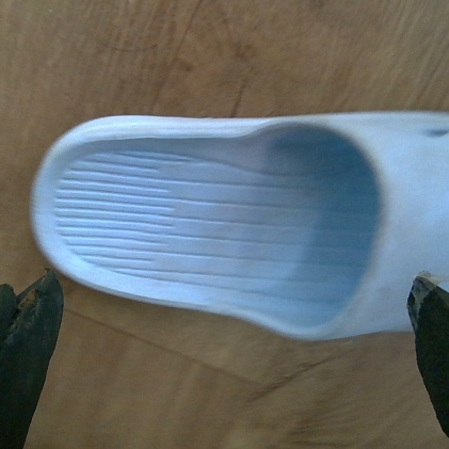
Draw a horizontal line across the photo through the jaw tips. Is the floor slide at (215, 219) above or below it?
Above.

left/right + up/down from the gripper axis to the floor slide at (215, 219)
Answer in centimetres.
Right: 0.1 cm and down: 3.5 cm.

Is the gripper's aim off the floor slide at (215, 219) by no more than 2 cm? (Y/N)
N.

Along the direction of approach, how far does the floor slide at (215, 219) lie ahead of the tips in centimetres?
8.4 cm.

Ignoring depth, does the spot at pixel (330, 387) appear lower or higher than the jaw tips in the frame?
Lower.

